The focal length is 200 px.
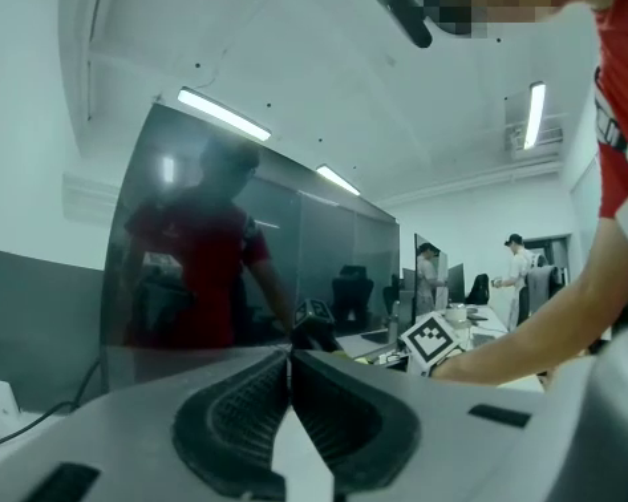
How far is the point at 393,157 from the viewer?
354.7 centimetres

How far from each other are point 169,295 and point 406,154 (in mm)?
4200

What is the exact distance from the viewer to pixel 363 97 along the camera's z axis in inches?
92.54

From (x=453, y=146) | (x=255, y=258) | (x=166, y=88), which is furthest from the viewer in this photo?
(x=453, y=146)

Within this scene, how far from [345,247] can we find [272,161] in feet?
0.727

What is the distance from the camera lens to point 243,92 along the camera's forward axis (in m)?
2.158

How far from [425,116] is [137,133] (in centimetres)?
449.9

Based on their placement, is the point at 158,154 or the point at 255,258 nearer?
the point at 158,154

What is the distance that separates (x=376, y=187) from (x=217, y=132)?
15.748 ft

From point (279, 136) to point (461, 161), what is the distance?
3542mm

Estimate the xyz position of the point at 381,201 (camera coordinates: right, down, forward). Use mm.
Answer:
(1528, -1104, 4379)

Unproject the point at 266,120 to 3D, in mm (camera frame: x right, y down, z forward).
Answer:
(-686, -2019, 2678)

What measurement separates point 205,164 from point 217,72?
2.833m

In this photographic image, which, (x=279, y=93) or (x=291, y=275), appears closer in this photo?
(x=291, y=275)

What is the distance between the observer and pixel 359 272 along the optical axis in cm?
44.6

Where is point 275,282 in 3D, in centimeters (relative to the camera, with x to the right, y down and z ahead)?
(-5.8, 4.8, 29.8)

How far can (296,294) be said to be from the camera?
32.7 centimetres

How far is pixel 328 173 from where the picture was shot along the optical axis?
3188mm

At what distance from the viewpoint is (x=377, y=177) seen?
417.8cm

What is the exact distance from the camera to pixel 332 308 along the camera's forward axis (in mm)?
390

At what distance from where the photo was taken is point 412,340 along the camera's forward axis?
29.0 centimetres

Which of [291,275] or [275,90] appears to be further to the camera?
[275,90]

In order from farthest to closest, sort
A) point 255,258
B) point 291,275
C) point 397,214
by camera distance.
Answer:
point 397,214 → point 291,275 → point 255,258
